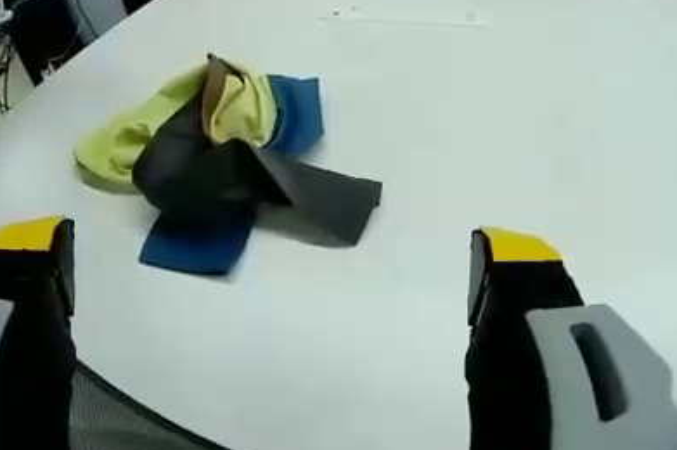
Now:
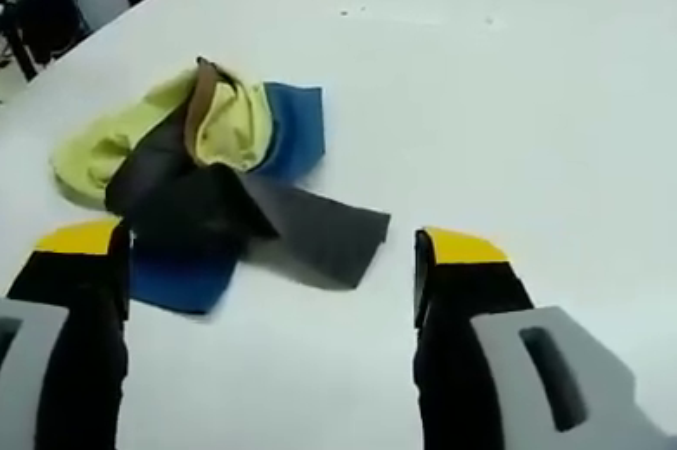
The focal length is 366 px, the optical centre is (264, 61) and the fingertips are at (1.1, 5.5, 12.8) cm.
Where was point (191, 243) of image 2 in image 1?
[208, 213]
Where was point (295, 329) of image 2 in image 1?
[305, 284]
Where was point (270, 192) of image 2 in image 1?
[281, 165]
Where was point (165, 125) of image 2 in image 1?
[181, 114]
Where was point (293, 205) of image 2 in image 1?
[299, 176]
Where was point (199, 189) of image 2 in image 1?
[219, 164]
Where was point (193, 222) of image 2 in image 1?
[210, 194]
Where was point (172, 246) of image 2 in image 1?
[191, 217]
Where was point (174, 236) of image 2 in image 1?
[192, 208]
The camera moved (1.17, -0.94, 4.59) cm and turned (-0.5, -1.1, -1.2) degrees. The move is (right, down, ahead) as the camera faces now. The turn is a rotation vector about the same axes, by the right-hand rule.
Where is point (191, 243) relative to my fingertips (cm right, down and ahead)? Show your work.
In image 1: (208, 213)
Lens distortion: too large to triangulate
Depth by eye ≈ 24.0 cm
Right of the camera ≈ -5.4 cm
Down from the camera ≈ 13.3 cm
Offset = (right, down, depth) − fingertips = (-5.4, 13.3, 24.0) − (1.1, 5.5, 12.8) = (-6.5, 7.8, 11.2) cm
Would closing now pinch that exact spot? no
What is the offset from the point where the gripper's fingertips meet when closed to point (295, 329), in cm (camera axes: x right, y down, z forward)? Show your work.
In image 1: (305, 284)
Lens distortion: too large to triangulate
Depth by eye ≈ 18.8 cm
Right of the camera ≈ 1.9 cm
Down from the camera ≈ 17.2 cm
Offset = (right, down, depth) − fingertips = (1.9, 17.2, 18.8) − (1.1, 5.5, 12.8) = (0.8, 11.7, 6.0) cm
Would closing now pinch that exact spot? no
